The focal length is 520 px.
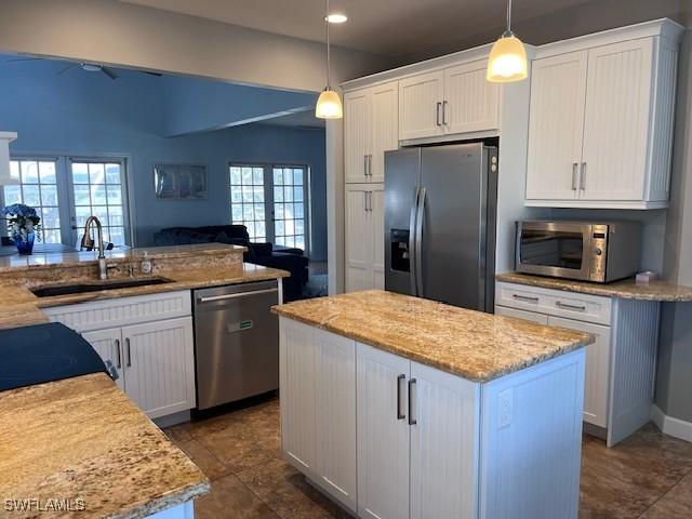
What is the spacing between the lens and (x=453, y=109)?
350 cm

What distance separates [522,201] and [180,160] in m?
6.94

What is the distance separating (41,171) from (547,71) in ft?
24.6

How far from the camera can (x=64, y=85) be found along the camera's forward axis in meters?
7.92

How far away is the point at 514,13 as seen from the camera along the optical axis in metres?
3.63

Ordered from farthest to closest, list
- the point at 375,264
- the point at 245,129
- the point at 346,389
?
the point at 245,129, the point at 375,264, the point at 346,389

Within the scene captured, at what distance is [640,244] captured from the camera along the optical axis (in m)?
3.20

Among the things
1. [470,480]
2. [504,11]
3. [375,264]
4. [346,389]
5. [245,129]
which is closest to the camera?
[470,480]

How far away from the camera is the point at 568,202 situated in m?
3.23

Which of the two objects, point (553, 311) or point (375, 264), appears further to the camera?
point (375, 264)

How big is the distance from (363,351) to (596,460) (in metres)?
1.68

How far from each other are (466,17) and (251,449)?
3.20 metres

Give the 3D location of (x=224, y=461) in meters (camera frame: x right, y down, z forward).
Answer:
(-0.66, 1.09, 2.81)

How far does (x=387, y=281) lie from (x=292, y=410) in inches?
66.2

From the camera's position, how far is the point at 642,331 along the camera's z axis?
304cm

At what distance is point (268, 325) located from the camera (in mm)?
3514

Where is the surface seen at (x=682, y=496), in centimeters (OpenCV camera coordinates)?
(159, 112, 245)

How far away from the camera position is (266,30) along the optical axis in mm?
3893

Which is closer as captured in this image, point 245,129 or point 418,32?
point 418,32

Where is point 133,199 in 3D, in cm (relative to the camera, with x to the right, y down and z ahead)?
(-351, -99, 859)

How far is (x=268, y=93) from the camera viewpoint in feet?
19.3

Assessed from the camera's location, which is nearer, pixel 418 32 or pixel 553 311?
pixel 553 311

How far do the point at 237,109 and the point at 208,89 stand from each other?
1.04 m
